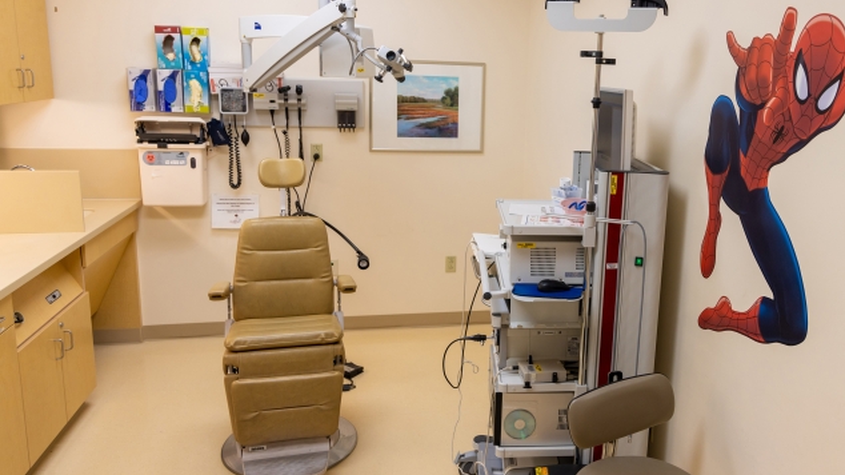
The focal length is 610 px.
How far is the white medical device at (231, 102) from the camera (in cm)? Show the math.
Edges: (218, 100), (248, 100)
Physical span ≈ 17.4 cm
Span in pixels = 248 - 218 = 30 px
Depth = focal length × physical span / span in pixels = 610 × 17.4 / 30 = 353.8 cm
